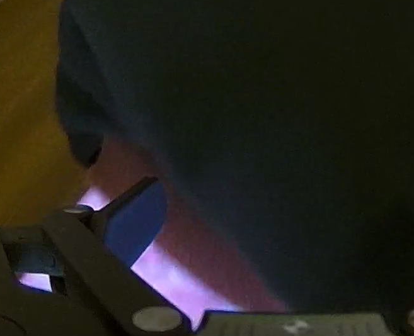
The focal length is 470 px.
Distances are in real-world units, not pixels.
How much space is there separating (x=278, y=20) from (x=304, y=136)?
0.212ft

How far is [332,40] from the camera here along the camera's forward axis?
0.709ft

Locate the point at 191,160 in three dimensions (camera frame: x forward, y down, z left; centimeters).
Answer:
(20.0, -0.3, 0.7)

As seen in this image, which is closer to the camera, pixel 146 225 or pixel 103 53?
pixel 146 225

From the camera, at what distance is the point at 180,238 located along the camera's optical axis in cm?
24.3

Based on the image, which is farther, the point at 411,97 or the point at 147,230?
the point at 411,97

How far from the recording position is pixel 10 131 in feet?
3.102

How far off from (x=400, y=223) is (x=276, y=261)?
5.2 centimetres

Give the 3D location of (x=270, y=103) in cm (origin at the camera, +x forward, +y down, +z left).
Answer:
(19.9, -2.8, -2.8)

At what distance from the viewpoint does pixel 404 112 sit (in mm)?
199

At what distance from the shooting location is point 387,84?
0.673 feet

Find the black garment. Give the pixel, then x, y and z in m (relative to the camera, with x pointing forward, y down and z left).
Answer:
(336, 60), at (0.210, -0.050, -0.061)

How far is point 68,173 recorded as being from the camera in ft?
2.960

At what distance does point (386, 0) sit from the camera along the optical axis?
9.09 inches

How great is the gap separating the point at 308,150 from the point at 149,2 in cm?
10.9

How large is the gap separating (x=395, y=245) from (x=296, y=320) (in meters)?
0.122

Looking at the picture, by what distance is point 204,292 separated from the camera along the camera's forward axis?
0.774ft
